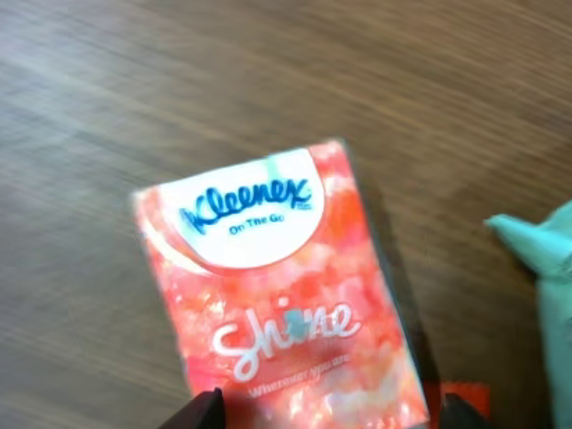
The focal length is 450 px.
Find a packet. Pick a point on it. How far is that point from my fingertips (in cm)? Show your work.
Where the fingertips would meet: pixel (329, 413), depth: about 9.5 cm
Packet: pixel (258, 242), depth: about 10.6 cm
Forward = object depth - fingertip depth = 10.6 - 9.5 = 1.1 cm
Right of the fingertips: about -1.7 cm
Down from the fingertips: about -3.6 cm
Distance = sqrt(forward^2 + right^2 + down^2) = sqrt(1.1^2 + (-1.7)^2 + (-3.6)^2) = 4.1 cm
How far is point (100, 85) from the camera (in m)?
0.135
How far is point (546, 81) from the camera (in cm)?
14.4
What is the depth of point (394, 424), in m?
0.109
